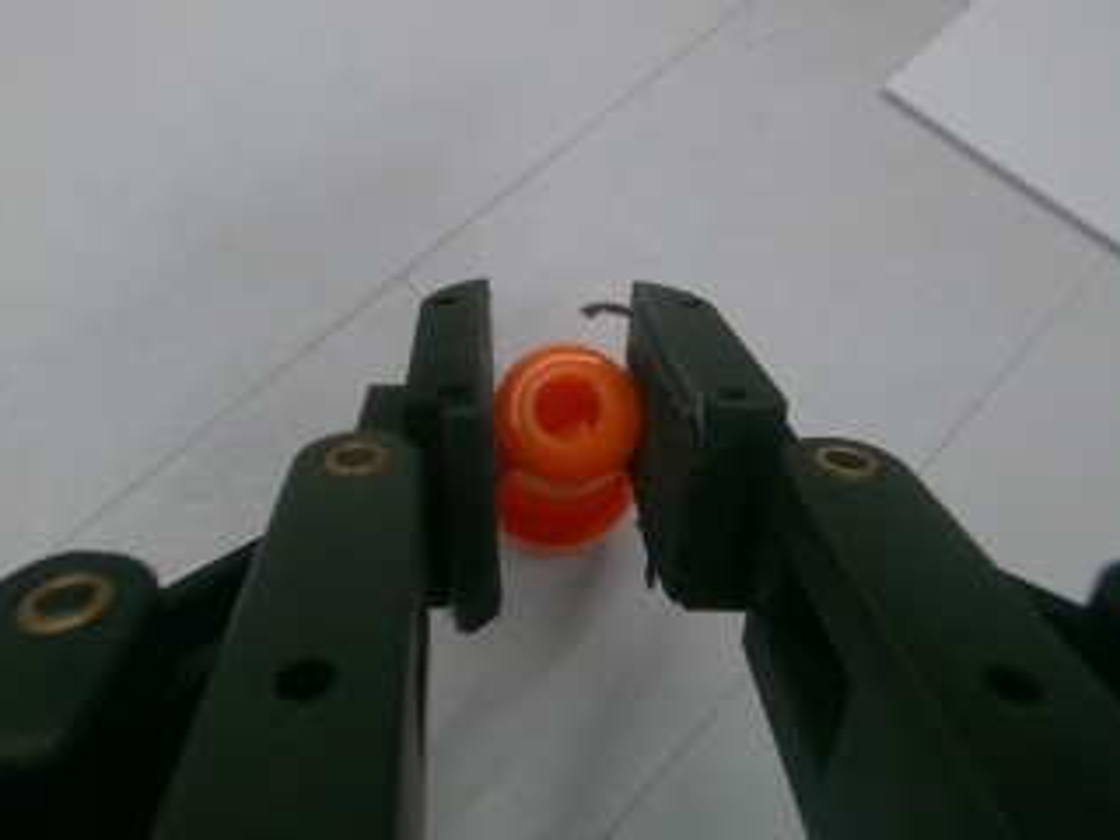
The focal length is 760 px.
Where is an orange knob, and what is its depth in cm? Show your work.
Position in the image: (565, 407)
Endpoints: (567, 344), (567, 551)
Size in the image = 551 - 344 = 207 px
Physical size ≈ 3.1 cm
Depth = focal length * physical size / size in the image = 760 * 3.1 / 207 = 11.4 cm
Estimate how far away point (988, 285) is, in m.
0.141
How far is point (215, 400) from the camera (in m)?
0.129
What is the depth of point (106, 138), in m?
0.148
